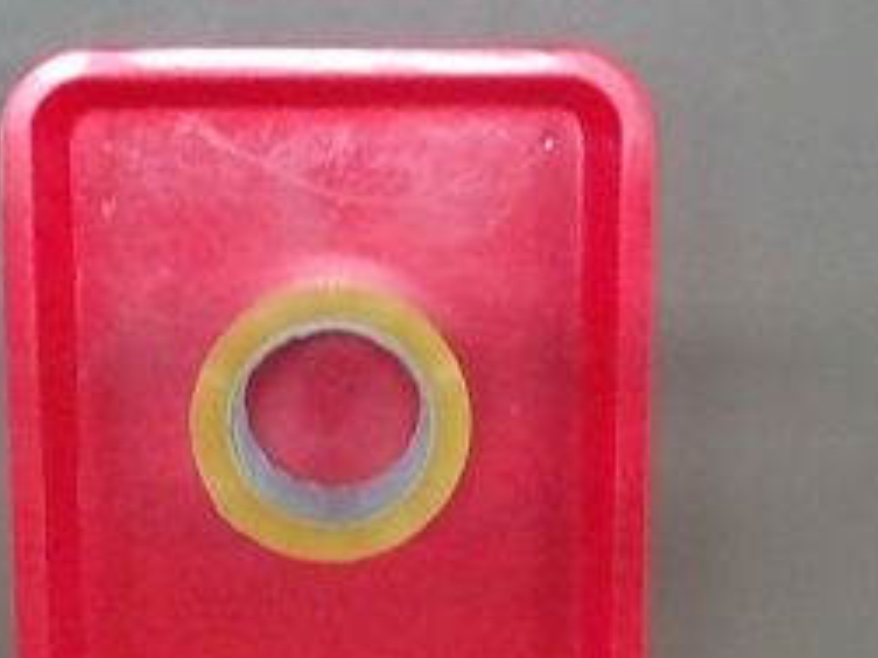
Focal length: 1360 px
The red tray at pixel 327,579 is smaller than the tape in real life: false or true?
Answer: false
If the camera swivels sideways, in which direction, right or left, is the tape lost before it is ever centred?
Answer: right
With only a small cloth at hand, which would be harder to cover completely, the red tray at pixel 327,579 or the tape?
Answer: the red tray
Looking at a transparency of this image from the side where it reads correctly, is the tape to the left or right?
Answer: left
